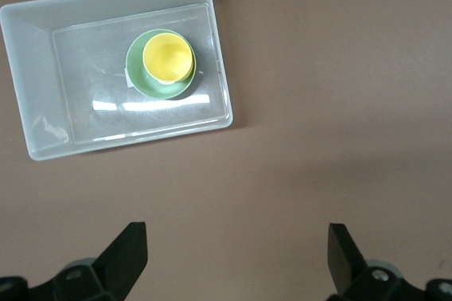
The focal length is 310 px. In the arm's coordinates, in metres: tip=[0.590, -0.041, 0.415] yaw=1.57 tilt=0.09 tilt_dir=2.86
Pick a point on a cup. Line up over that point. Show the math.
Cup: at (169, 59)
Going straight down, the gripper lands at: (246, 158)
Error right in the picture ≈ -0.131 m
Error up in the picture ≈ 0.179 m
Picture right, in the arm's axes = (cos(yaw), sin(yaw)) = (cos(1.57), sin(1.57)) = (0.001, 1.000)
Picture up, in the arm's axes = (-sin(yaw), cos(yaw)) = (-1.000, 0.001)
Move = error right · picture right + error up · picture up = -0.131 · (0.001, 1.000) + 0.179 · (-1.000, 0.001) = (-0.179, -0.131) m
Goal = tip + move = (0.590, -0.041) + (-0.179, -0.131) = (0.411, -0.172) m
Distance to move = √((-0.179)² + (-0.131)²) = 0.222 m
Lined up to begin with (within 0.02 m)? 0.222 ≥ 0.02, so no
